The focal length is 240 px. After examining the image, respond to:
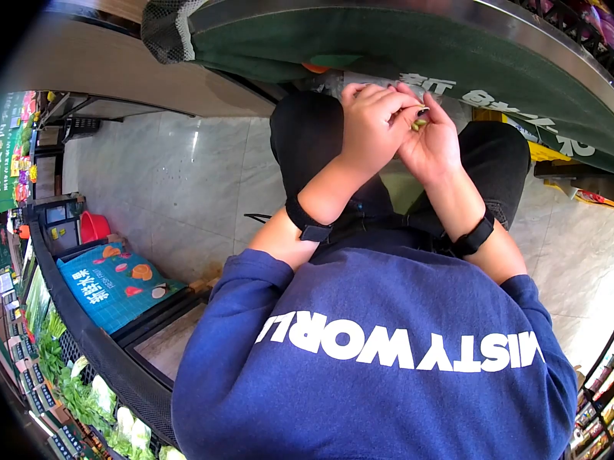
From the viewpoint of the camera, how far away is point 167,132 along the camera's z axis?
128.8cm

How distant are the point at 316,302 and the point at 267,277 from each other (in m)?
0.093

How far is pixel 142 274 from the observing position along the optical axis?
1197mm

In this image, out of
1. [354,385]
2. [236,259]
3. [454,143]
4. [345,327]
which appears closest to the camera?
[354,385]

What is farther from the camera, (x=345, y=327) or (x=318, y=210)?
(x=318, y=210)

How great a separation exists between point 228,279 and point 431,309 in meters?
0.219

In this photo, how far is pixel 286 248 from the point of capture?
0.289m

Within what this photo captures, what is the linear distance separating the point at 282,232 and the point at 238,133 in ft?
3.327

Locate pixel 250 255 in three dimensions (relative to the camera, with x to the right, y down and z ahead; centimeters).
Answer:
(-6.8, 3.0, 27.8)

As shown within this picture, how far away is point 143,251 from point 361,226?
185.0cm

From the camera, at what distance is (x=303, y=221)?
0.285m

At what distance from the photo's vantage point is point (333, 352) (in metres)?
0.159

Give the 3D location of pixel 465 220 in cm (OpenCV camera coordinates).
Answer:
(17.7, -1.1, 22.2)

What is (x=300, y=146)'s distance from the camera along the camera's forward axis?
0.419 metres

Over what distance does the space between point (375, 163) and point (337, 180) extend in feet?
0.156

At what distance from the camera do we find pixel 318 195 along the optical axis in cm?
27.3

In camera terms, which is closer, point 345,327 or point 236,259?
point 345,327

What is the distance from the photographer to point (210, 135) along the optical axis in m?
1.161

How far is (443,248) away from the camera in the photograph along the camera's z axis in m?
0.257

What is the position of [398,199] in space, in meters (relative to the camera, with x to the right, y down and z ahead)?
(0.209, -0.070, 0.509)

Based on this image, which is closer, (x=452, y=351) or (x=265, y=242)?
(x=452, y=351)

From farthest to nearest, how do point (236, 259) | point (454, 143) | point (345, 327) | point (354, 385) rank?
point (236, 259), point (454, 143), point (345, 327), point (354, 385)

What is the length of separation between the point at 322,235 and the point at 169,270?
4.958ft
